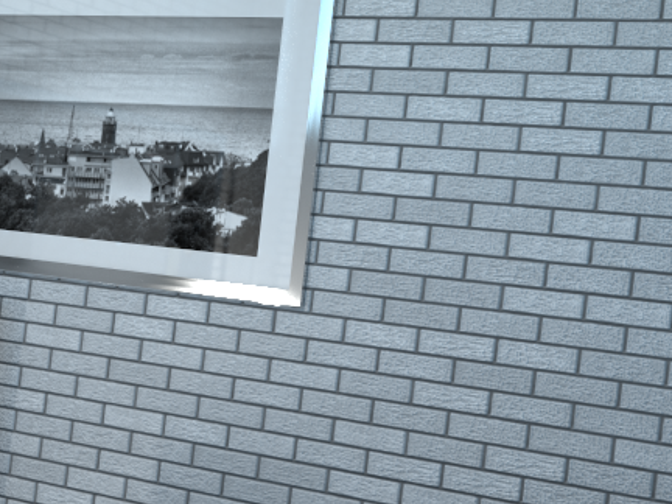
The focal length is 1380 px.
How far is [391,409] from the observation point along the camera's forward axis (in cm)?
385

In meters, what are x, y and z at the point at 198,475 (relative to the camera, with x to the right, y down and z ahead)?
(-0.41, 0.67, 4.15)

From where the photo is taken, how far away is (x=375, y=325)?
3.89 meters

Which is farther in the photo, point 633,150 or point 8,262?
point 8,262

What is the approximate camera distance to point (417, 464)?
3.80 metres

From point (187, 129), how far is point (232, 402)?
84cm

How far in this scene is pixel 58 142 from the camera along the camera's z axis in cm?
448

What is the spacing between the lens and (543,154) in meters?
3.68

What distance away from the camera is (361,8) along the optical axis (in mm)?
3981

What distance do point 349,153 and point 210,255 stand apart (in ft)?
1.79

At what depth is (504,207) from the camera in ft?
12.2

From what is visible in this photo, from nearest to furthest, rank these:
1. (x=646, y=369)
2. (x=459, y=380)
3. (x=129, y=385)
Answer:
(x=646, y=369) < (x=459, y=380) < (x=129, y=385)

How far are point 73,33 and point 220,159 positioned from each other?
2.37 feet

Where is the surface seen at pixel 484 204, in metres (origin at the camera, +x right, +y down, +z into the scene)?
(0.40, -0.13, 3.75)

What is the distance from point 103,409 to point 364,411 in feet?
3.05

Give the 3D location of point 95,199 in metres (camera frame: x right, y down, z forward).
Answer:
(-0.76, -0.16, 4.39)

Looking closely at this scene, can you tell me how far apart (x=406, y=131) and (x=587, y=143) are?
0.54 m

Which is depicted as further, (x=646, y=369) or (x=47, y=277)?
(x=47, y=277)

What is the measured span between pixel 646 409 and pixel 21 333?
2.10 m

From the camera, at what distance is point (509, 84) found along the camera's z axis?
3740 millimetres

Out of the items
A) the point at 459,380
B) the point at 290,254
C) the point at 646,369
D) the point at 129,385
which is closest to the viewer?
the point at 646,369

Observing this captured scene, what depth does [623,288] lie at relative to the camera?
354cm

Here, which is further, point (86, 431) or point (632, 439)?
point (86, 431)
